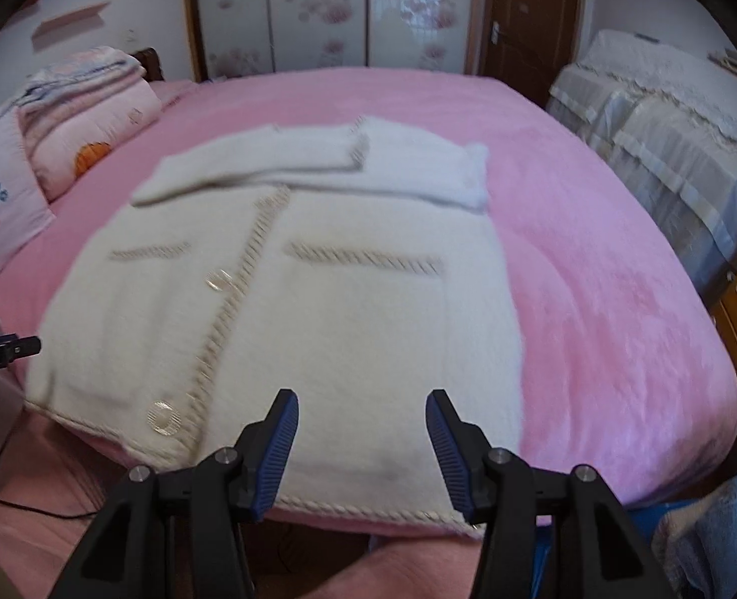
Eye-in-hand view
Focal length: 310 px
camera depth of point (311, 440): 0.18 m
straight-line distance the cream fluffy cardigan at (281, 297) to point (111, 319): 0.19 m
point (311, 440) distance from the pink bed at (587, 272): 0.34 m
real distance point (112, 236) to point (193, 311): 0.25 m
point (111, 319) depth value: 0.23 m
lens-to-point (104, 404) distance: 0.18 m
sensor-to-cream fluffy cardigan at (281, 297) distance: 0.25 m
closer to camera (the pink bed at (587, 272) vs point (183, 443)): point (183, 443)
